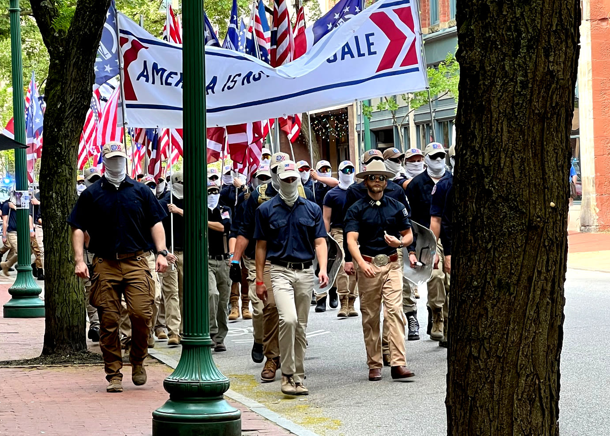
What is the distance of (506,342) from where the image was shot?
3.49 meters

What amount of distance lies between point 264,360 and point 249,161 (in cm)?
582

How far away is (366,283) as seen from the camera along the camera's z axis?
9.89m

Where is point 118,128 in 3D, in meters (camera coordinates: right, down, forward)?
(-4.08, -1.97, 22.42)

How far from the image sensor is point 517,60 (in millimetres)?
3420

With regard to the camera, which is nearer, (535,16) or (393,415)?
(535,16)

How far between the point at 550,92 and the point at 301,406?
19.0 feet

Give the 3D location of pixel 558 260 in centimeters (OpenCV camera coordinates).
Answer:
(87, 15, 350)

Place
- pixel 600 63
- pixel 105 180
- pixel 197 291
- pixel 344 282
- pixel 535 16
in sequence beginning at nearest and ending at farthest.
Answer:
pixel 535 16 → pixel 197 291 → pixel 105 180 → pixel 344 282 → pixel 600 63

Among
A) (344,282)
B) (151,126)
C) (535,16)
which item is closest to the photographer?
(535,16)

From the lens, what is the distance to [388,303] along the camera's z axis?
963 centimetres

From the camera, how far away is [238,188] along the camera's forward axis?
15561mm

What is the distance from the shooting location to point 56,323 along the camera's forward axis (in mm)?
11344

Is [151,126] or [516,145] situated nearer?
[516,145]

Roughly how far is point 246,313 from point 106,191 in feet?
21.2

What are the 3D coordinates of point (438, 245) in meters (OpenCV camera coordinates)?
(1.51, 0.31, 11.51)

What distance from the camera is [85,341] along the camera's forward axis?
11.5 metres

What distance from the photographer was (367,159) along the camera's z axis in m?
11.8

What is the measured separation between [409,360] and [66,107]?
4.60m

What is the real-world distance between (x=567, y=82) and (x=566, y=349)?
7435 mm

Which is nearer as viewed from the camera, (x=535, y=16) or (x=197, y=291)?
(x=535, y=16)

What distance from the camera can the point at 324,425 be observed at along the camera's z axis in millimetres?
7876

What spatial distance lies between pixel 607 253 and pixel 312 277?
15.6 m
